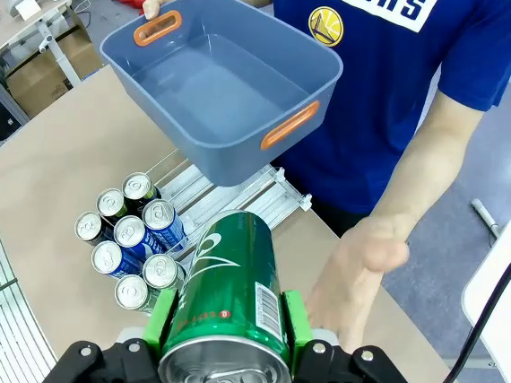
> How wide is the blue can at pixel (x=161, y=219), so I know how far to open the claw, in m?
0.048 m.
